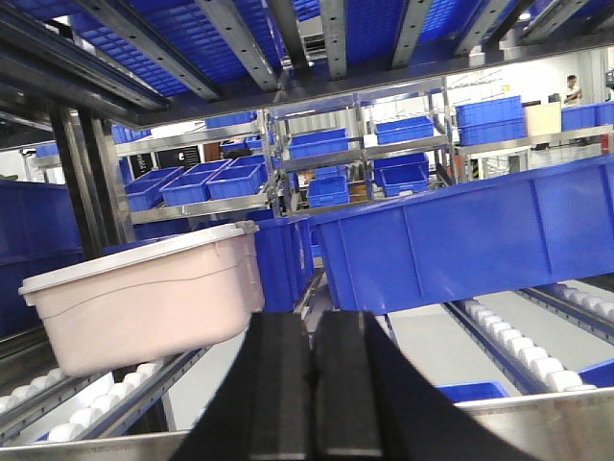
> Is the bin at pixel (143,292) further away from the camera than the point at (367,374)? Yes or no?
yes
